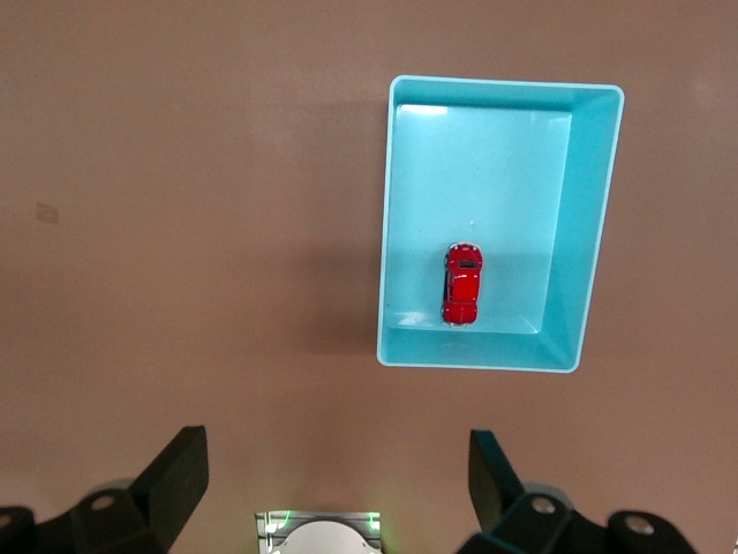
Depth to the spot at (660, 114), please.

It's 55.3 cm away.

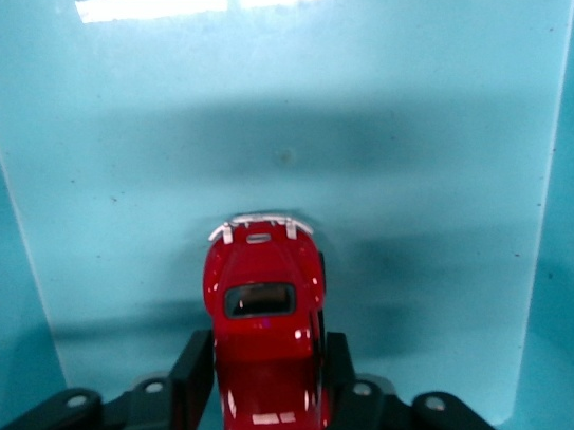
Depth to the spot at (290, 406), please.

It's 15.0 cm away.

